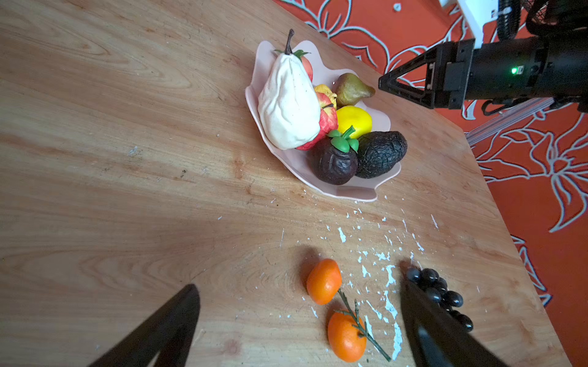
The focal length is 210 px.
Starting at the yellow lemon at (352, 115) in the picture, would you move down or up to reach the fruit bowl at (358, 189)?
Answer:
down
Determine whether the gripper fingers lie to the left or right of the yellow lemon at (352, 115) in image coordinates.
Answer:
left
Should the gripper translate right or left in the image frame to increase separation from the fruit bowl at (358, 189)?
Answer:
left
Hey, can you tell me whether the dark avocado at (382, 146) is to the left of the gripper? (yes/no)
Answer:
no
